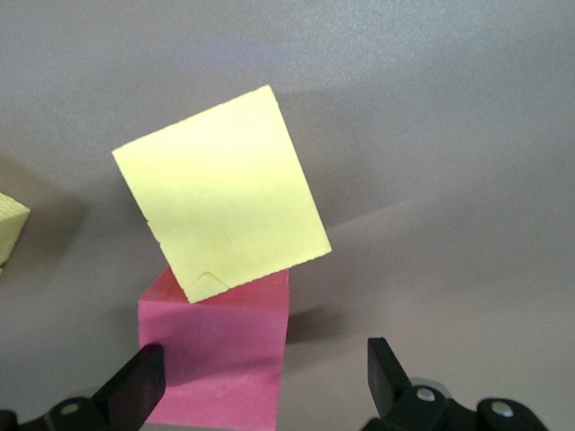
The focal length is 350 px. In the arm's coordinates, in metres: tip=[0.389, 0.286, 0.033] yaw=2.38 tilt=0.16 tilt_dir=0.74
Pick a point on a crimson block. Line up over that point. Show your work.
Crimson block: pixel (216, 355)
Spot straight below the gripper: (266, 343)
Offset right in the picture ≈ -0.020 m
Offset up in the picture ≈ 0.009 m (as if seen from straight overhead; perspective puts the point's pixel below the landing spot)
Picture right, in the arm's axes = (cos(yaw), sin(yaw)) = (cos(2.38), sin(2.38)) = (-0.724, 0.690)
Picture up, in the arm's axes = (-sin(yaw), cos(yaw)) = (-0.690, -0.724)
Move = offset right * picture right + offset up * picture up = -0.020 * (-0.724, 0.690) + 0.009 * (-0.690, -0.724) = (0.008, -0.020) m
New position = tip + move = (0.389, 0.286) + (0.008, -0.020) = (0.397, 0.266) m
Length of the move = sqrt(0.008^2 + (-0.020)^2) = 0.022 m
Lined up to begin with (within 0.02 m)? 0.022 >= 0.02, so no
